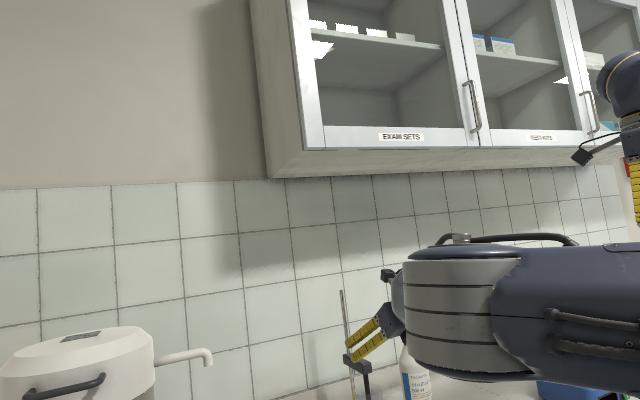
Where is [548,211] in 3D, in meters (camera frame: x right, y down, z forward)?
(0.947, 0.048, 1.509)

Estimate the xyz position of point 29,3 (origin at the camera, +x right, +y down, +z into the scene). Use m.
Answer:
(-0.714, -0.483, 0.895)

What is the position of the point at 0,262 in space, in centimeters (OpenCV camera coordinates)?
(-69.7, 13.6, 79.4)

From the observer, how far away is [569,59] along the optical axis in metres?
1.19

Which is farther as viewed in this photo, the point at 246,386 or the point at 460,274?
the point at 246,386

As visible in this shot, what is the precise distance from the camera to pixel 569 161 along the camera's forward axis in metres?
1.47

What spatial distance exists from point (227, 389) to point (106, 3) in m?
1.06

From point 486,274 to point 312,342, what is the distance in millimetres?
864

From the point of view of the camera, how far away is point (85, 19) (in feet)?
3.08

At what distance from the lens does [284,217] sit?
3.480 ft

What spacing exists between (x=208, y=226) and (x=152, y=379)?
0.44 meters

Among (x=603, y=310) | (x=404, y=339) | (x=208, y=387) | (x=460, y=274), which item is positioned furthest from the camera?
(x=208, y=387)

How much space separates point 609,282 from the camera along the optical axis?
0.22 m

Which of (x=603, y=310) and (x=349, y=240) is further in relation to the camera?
(x=349, y=240)

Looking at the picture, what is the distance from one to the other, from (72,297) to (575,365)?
0.95 metres

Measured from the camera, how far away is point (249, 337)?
0.97m

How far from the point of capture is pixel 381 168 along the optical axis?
1118 mm

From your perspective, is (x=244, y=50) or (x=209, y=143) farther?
(x=244, y=50)

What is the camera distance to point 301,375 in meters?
1.01

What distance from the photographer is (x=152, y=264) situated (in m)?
0.91

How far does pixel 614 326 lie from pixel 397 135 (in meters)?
0.70

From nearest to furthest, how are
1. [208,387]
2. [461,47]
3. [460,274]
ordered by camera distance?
1. [460,274]
2. [208,387]
3. [461,47]

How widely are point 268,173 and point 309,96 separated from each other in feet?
1.06
